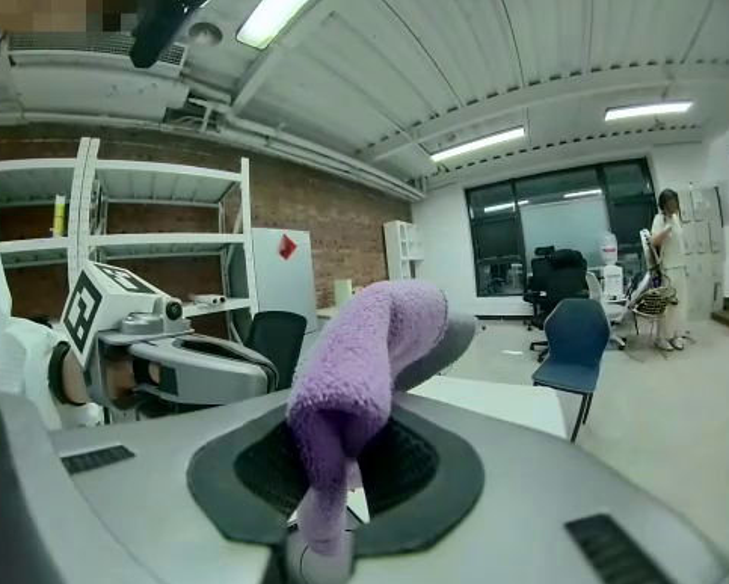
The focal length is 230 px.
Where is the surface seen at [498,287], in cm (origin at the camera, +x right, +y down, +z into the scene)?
(268.3, -5.8, 426.2)

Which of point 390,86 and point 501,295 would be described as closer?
point 390,86

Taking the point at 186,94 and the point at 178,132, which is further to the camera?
the point at 178,132

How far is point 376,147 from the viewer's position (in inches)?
116.35

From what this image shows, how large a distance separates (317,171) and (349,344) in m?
3.254

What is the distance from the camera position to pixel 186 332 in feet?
0.607

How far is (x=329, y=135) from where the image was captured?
2610 mm

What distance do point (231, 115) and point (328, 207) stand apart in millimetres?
1692

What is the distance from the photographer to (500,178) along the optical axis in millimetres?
3827

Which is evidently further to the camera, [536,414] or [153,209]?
[153,209]

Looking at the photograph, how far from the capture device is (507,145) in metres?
3.126

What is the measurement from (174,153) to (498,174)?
16.115 feet

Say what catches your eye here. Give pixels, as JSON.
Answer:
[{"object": "blue chair", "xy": [572, 341]}, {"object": "cloth", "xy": [353, 358]}]

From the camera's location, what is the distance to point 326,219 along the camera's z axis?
293.6 centimetres

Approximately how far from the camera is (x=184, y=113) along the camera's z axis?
1304mm

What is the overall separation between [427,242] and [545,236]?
7.589 ft

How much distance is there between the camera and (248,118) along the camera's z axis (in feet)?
6.262

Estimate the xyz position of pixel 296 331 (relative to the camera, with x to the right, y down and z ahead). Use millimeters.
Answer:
(-310, 184, 1014)
